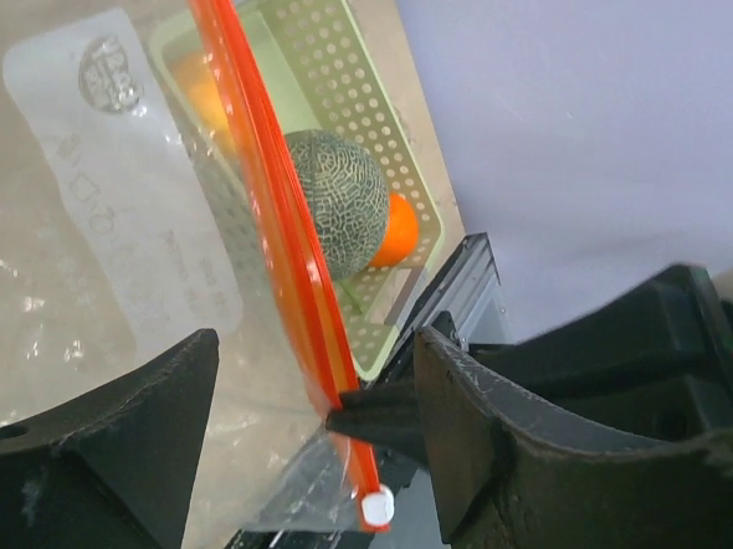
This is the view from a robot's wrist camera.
pixel of the grey-green melon:
(x=338, y=186)
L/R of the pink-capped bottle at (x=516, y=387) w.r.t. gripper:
pink-capped bottle not found
the strip at (x=264, y=183) horizontal offset from tool tip (cm; count left as positive):
2.1
pale green basket visible:
true
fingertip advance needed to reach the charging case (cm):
not visible
